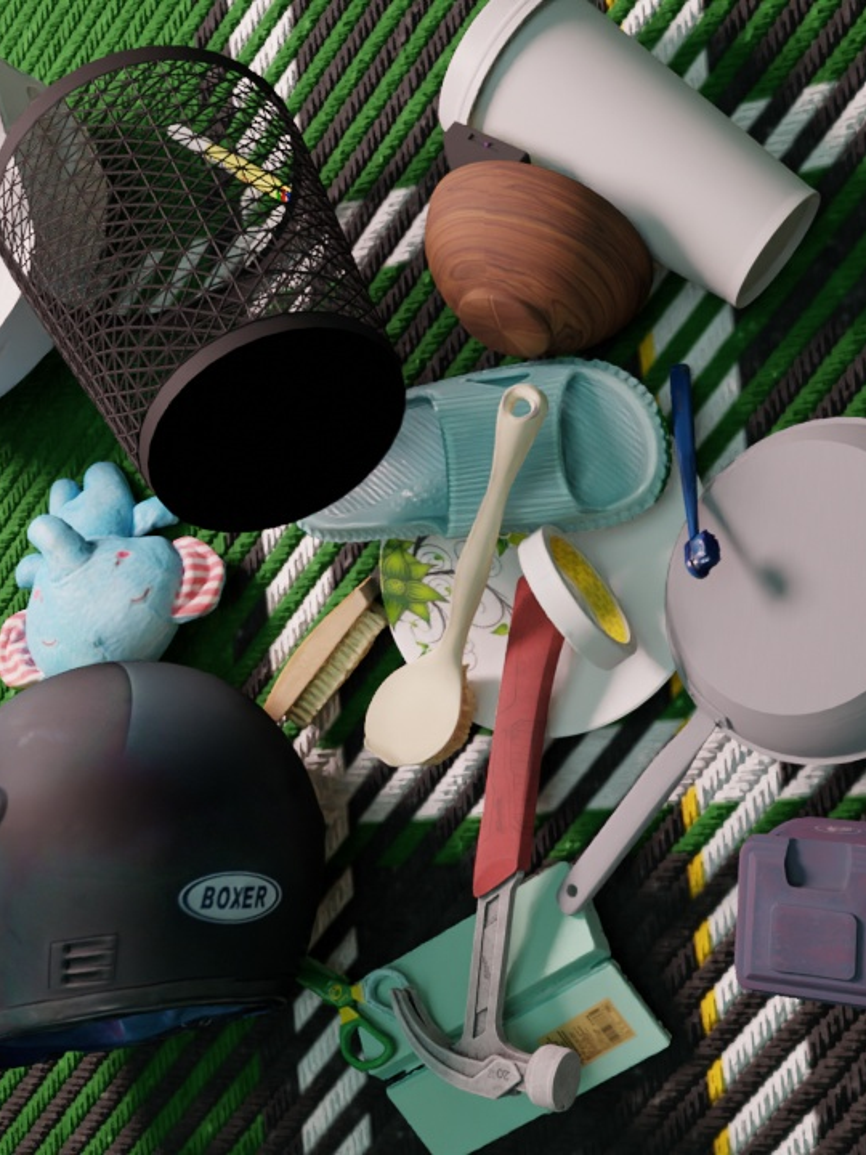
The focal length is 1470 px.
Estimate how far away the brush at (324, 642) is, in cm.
100.7
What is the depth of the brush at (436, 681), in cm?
88.6
